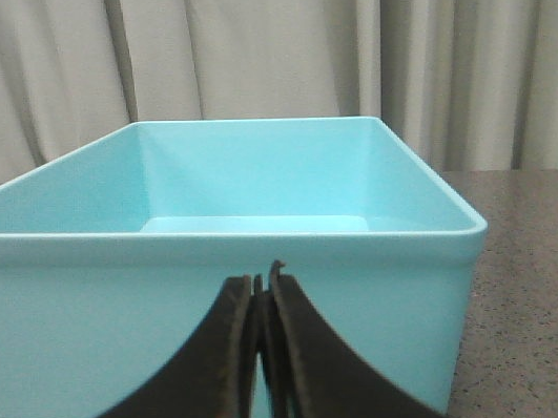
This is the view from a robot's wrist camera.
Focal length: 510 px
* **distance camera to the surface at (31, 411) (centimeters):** 24.1
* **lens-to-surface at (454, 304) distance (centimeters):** 21.0
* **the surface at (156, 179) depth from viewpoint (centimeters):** 51.3
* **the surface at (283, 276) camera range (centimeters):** 11.6
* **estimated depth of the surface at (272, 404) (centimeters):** 10.0
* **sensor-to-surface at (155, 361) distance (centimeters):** 22.6
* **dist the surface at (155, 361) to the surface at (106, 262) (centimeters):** 5.1
